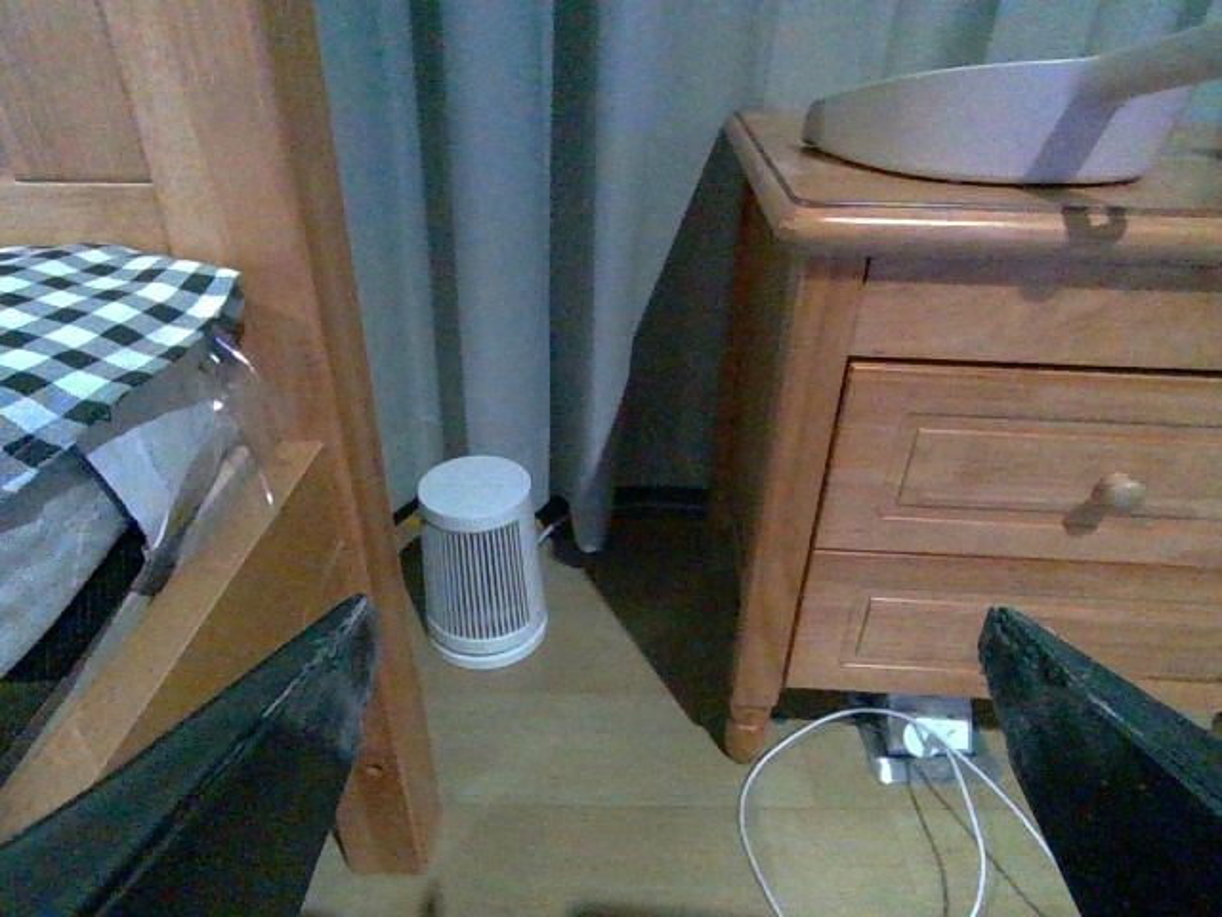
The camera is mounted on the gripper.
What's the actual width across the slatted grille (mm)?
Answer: Approx. 105 millimetres
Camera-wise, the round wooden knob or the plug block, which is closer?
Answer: The round wooden knob
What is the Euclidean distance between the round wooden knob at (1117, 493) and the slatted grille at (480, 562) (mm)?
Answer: Approx. 546 millimetres
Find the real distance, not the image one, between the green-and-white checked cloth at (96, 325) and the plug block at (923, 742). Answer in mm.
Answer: Approx. 733 millimetres
